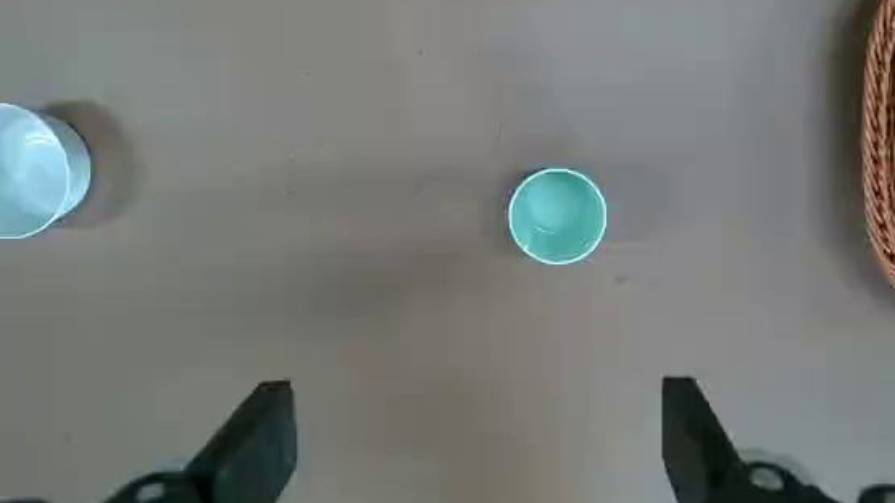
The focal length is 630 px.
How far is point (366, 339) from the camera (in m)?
0.596
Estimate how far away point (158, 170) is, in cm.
58.0
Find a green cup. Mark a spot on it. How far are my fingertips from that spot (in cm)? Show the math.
Where the fingertips would meet: pixel (483, 382), depth ≈ 15.6 cm
Green cup: pixel (557, 208), depth ≈ 56.1 cm
Forward = object depth − fingertip depth = 56.1 − 15.6 = 40.5 cm
Right of the fingertips ≈ 4.3 cm
Down from the fingertips ≈ -1.4 cm
Total distance = √(forward² + right² + down²) = √(40.5² + 4.3² + (-1.4)²) = 40.8 cm
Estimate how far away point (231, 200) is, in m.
0.583
